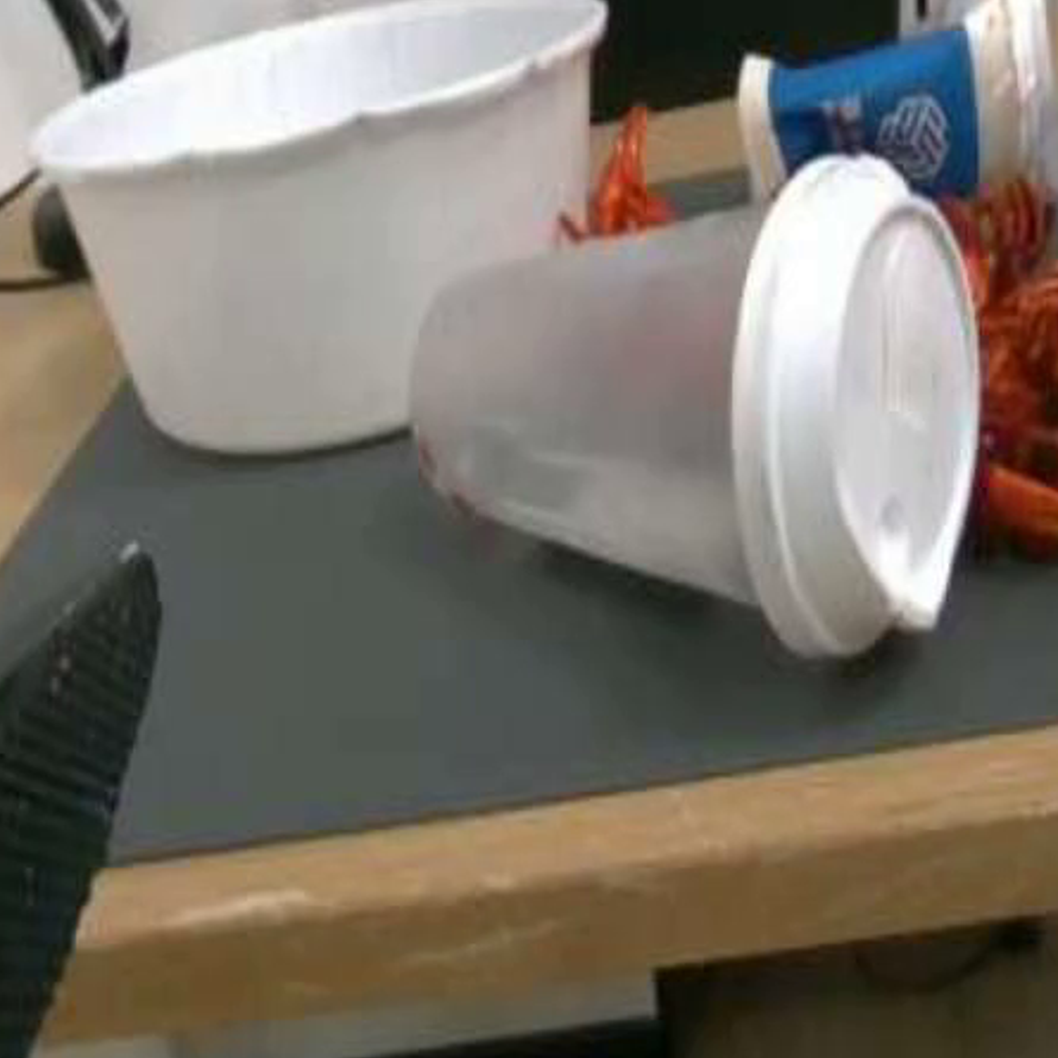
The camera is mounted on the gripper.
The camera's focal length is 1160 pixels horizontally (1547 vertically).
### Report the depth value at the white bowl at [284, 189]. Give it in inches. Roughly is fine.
~15 in

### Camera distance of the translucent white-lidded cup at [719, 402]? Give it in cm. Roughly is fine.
~25 cm

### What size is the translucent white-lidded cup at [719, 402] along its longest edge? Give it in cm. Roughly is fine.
~13 cm

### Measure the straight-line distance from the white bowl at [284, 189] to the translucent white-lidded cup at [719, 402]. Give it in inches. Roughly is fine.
~7 in

